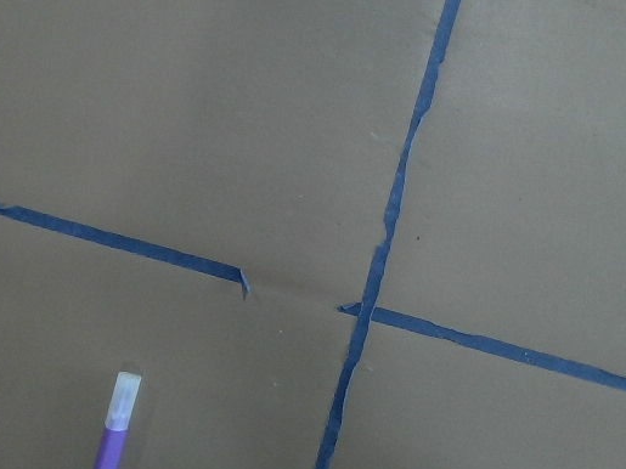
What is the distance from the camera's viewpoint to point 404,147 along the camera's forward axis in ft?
1.265

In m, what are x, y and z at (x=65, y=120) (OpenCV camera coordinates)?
(-0.175, -0.080, 0.397)

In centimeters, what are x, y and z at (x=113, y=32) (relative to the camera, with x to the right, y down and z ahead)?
(-14.2, -14.4, 39.7)

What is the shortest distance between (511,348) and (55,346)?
1.024 feet

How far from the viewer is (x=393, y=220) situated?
385mm

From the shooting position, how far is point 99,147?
39.5 centimetres

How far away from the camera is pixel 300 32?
0.391 m

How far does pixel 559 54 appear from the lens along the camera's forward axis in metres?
0.382

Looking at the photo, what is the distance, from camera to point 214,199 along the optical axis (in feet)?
1.281

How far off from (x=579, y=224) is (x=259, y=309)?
22.4 centimetres

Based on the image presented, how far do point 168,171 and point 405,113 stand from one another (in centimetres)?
17.0

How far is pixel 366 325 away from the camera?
38.4 centimetres

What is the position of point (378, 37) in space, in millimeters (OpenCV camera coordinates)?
(46, -138, 388)

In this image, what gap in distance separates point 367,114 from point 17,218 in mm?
256

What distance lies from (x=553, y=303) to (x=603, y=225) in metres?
0.063

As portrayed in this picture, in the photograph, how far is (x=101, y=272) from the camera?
1.289 ft

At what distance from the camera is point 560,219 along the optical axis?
379 millimetres
